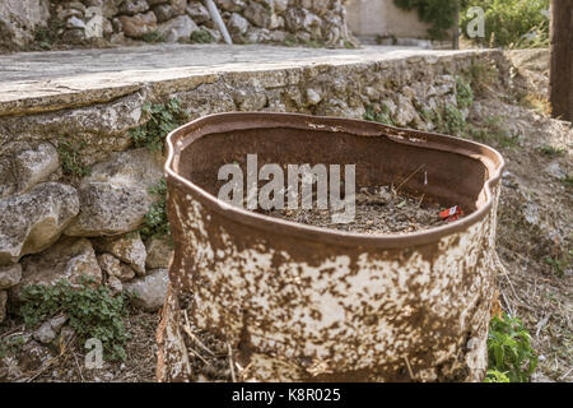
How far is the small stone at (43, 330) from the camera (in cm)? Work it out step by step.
Opposite edges: (37, 341), (55, 326)
Physical size ≈ 8.5 cm
Size in pixels = √((55 − 37)² + (341 − 326)²) = 23 px
Focal length ≈ 520 px
Depth = focal length × physical size ÷ size in pixels = 520 × 8.5 ÷ 23 = 192.2 cm
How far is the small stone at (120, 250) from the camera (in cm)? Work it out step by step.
Opposite edges: (92, 241), (145, 272)
Physical size ≈ 25.5 cm
Size in pixels = √((145 − 92)² + (272 − 241)²) = 61 px
Depth = focal length × physical size ÷ size in pixels = 520 × 25.5 ÷ 61 = 217.4 cm
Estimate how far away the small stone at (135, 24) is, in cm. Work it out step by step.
Opposite edges: (121, 27), (156, 22)
Physical size ≈ 34.1 cm
Size in pixels = √((156 − 121)² + (27 − 22)²) = 35 px
Depth = focal length × physical size ÷ size in pixels = 520 × 34.1 ÷ 35 = 506.6 cm
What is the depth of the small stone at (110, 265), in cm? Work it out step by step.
Opposite edges: (98, 256), (120, 274)
Physical size ≈ 11.8 cm
Size in pixels = √((120 − 98)² + (274 − 256)²) = 28 px
Depth = focal length × physical size ÷ size in pixels = 520 × 11.8 ÷ 28 = 219.1 cm
